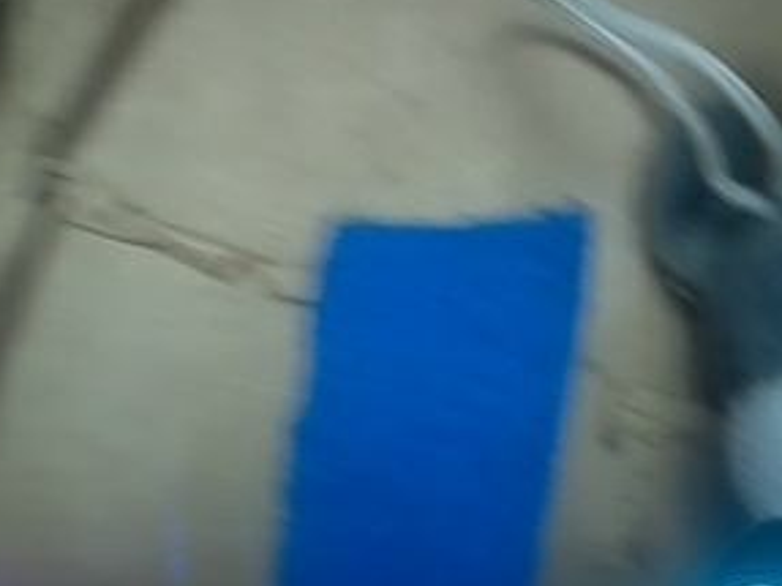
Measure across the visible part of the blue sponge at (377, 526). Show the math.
Physical size ~ 3.0 cm
Edge pixels: (285, 510), (540, 555)
Apparent size = sqrt((540 - 285)**2 + (555 - 510)**2) = 259 px
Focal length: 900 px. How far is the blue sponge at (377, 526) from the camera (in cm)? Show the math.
Depth = focal length * physical size / apparent size = 900 * 3.0 / 259 = 10.4 cm
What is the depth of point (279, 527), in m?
0.106
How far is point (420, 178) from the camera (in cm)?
11.0
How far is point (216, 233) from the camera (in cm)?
11.1
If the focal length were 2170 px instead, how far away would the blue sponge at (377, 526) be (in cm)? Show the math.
Depth = focal length * physical size / apparent size = 2170 * 3.0 / 259 = 25.1 cm
